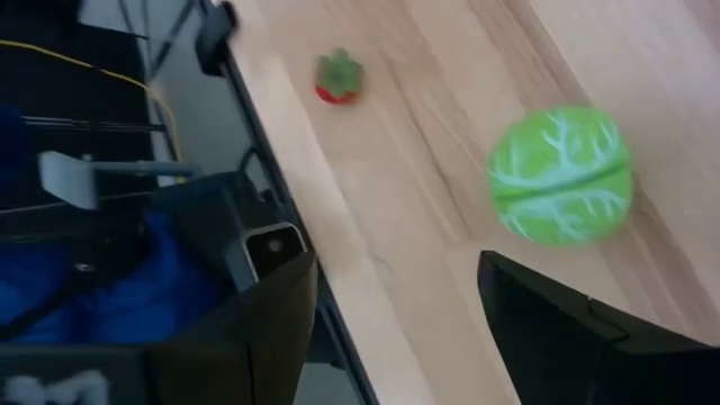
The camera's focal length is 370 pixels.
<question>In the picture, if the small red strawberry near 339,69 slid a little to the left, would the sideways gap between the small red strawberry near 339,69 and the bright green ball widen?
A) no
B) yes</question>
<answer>B) yes</answer>
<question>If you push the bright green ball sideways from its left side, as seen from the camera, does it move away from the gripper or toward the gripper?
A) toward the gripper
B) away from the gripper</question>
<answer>B) away from the gripper</answer>
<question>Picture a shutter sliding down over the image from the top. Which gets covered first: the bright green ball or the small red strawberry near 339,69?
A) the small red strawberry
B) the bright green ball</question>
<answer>A) the small red strawberry</answer>
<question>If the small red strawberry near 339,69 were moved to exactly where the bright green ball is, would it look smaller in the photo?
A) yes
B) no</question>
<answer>B) no</answer>
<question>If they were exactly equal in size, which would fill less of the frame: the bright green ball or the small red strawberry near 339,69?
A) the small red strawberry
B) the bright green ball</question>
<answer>A) the small red strawberry</answer>
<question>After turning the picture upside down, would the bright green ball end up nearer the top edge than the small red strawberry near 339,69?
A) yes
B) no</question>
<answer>A) yes</answer>
